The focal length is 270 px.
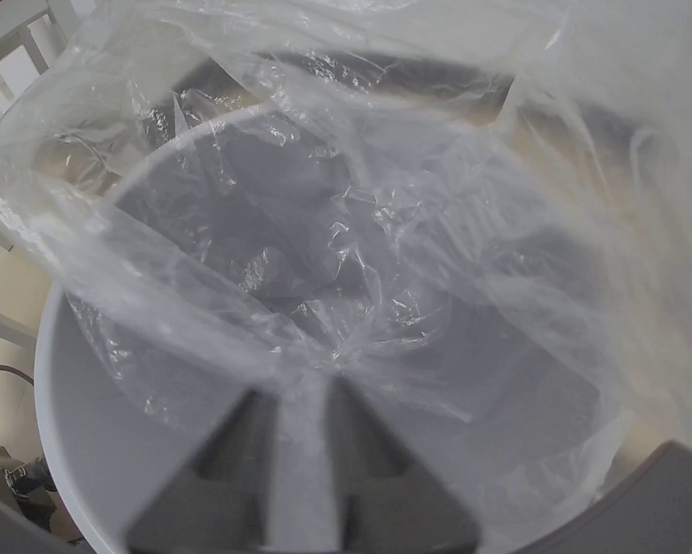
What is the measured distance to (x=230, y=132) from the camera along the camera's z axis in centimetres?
12.3

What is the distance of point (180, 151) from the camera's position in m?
0.11

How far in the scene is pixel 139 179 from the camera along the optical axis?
0.338ft

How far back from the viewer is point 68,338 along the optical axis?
0.07 m

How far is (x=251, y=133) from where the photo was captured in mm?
123

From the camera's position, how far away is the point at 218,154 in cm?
12.6
